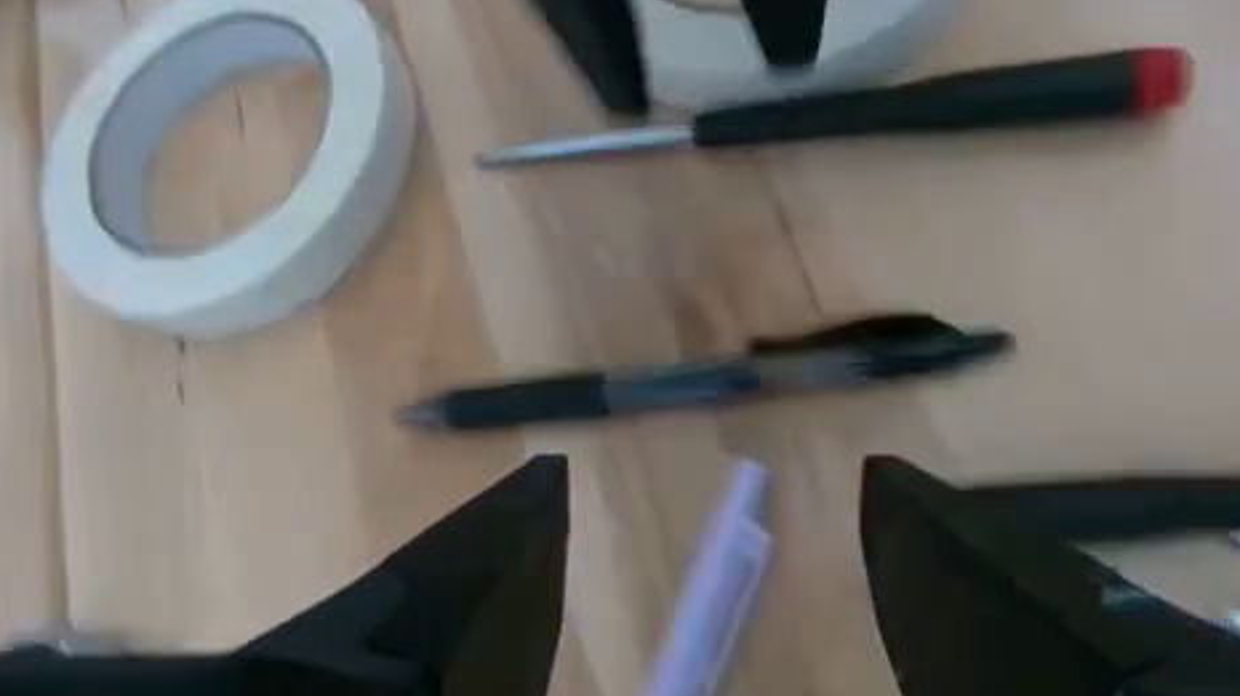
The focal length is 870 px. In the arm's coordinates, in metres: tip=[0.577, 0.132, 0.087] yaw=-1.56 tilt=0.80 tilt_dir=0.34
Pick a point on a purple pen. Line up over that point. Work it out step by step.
Purple pen: at (702, 585)
Spot straight below the gripper: (809, 563)
Error right in the picture ≈ -0.022 m
Error up in the picture ≈ -0.005 m
Picture right, in the arm's axes = (cos(yaw), sin(yaw)) = (cos(-1.56), sin(-1.56)) = (0.011, -1.000)
Picture up, in the arm's axes = (-sin(yaw), cos(yaw)) = (1.000, 0.011)
Move = error right × picture right + error up × picture up = -0.022 × (0.011, -1.000) + (-0.005) × (1.000, 0.011) = (-0.005, 0.022) m
Goal = tip + move = (0.577, 0.132) + (-0.005, 0.022) = (0.572, 0.154) m
Length of the move = √((-0.005)² + 0.022²) = 0.023 m
Already lined up (within 0.02 m)? 0.023 ≥ 0.02, so no
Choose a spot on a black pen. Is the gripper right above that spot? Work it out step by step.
Black pen: at (684, 374)
Spot straight below the gripper: (809, 563)
Error right in the picture ≈ -0.025 m
Error up in the picture ≈ 0.042 m
Picture right, in the arm's axes = (cos(yaw), sin(yaw)) = (cos(-1.56), sin(-1.56)) = (0.011, -1.000)
Picture up, in the arm's axes = (-sin(yaw), cos(yaw)) = (1.000, 0.011)
Move = error right × picture right + error up × picture up = -0.025 × (0.011, -1.000) + 0.042 × (1.000, 0.011) = (0.042, 0.025) m
Goal = tip + move = (0.577, 0.132) + (0.042, 0.025) = (0.619, 0.157) m
Length of the move = √(0.042² + 0.025²) = 0.049 m
Lined up (within 0.02 m)? 0.049 ≥ 0.02, so no
